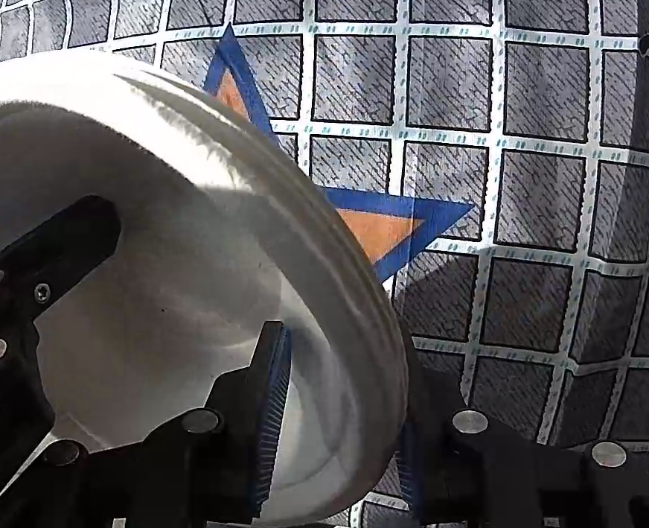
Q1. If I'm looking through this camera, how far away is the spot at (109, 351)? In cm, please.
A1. ~15.4 centimeters.

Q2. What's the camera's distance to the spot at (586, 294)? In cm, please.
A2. ~16.2 centimeters.

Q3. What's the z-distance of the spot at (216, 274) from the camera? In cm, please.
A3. ~14.6 centimeters.

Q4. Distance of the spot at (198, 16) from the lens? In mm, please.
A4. ~186 millimeters.

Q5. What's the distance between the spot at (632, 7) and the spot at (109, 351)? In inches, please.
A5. ~9.5 inches.

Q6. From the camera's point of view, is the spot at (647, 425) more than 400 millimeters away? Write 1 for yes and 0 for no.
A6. 0

